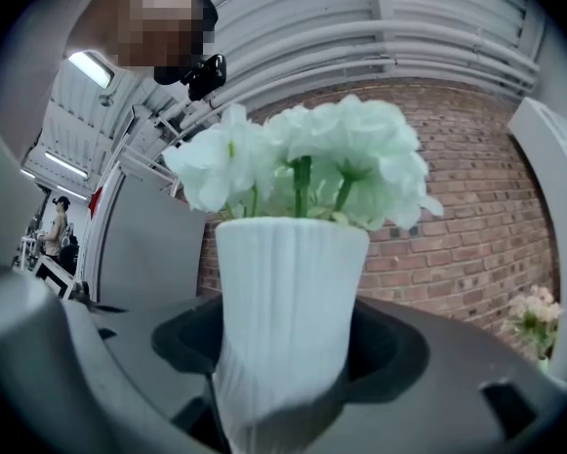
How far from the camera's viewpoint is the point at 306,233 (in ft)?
0.167

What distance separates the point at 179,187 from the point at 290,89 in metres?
1.303

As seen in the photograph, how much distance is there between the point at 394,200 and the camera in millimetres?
57

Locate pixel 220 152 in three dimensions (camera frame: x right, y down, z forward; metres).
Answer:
(-0.030, -0.035, 0.061)

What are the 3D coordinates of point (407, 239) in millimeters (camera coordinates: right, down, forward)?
(479, 56, 469)

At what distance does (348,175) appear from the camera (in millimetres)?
60

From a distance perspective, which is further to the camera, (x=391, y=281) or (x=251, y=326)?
(x=391, y=281)

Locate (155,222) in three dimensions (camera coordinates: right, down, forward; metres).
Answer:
(-0.560, -0.013, 0.531)

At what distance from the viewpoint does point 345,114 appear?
47 mm

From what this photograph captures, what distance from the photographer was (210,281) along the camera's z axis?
2.559 feet

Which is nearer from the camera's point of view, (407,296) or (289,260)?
(289,260)

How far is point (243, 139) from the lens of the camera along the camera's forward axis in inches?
2.39

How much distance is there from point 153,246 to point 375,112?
0.781 meters

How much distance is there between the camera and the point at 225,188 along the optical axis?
0.065 meters

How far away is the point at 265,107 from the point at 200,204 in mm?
1404

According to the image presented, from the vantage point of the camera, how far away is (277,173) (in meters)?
0.065

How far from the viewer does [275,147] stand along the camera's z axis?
60mm

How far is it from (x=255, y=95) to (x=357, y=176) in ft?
4.405

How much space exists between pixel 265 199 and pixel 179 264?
79.1 cm

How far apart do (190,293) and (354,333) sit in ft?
2.870

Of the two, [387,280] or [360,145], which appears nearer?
[360,145]
